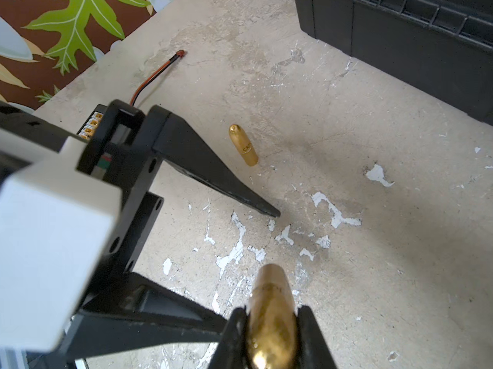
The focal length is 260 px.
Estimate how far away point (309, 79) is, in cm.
38.8
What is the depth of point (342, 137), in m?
0.336
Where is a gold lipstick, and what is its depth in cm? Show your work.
Location: (272, 327)
Edge pixels: (247, 327), (297, 327)
Size in pixels = 297 − 247 = 50 px
Actual size ≈ 1.5 cm
Distance from the camera = focal length × actual size / size in pixels = 260 × 1.5 / 50 = 7.8 cm
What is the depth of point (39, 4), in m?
0.467
